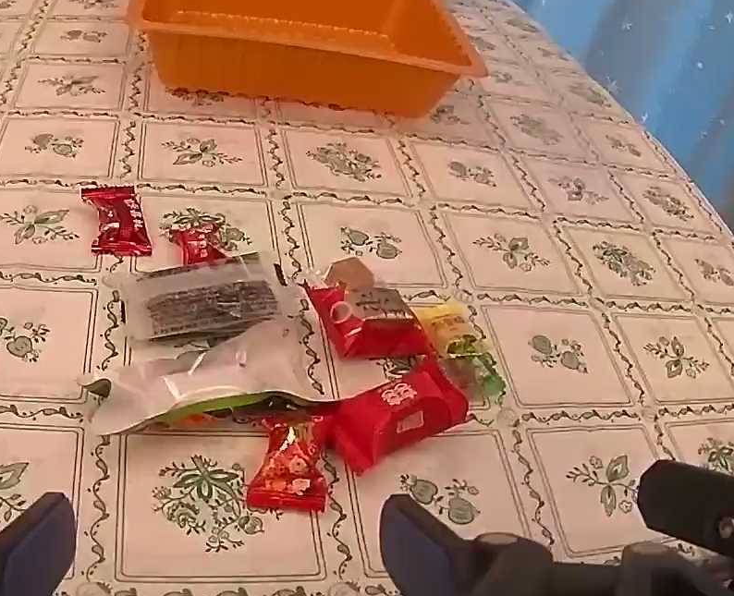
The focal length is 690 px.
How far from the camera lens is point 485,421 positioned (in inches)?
13.83

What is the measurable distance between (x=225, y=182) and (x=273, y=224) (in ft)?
0.159

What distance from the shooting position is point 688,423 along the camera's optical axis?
15.40 inches

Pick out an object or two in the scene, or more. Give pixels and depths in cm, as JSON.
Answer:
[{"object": "fat red square packet", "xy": [400, 413], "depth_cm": 30.6}]

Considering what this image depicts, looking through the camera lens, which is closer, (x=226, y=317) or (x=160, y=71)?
(x=226, y=317)

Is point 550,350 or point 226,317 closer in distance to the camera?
point 226,317

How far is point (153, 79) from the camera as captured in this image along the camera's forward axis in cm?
51.5

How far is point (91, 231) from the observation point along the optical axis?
1.237ft

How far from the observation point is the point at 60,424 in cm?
28.4

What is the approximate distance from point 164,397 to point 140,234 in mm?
128

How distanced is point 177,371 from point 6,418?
0.082 meters

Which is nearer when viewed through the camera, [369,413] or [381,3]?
[369,413]

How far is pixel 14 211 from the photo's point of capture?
37.3 centimetres

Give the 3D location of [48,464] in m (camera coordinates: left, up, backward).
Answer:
(0.135, -0.072, -0.268)

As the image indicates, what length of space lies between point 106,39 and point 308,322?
1.169 ft

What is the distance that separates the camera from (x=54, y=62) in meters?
0.505

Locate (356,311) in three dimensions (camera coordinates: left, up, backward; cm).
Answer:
(0.5, -0.7, -34.0)

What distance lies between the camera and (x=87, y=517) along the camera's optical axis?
0.842ft
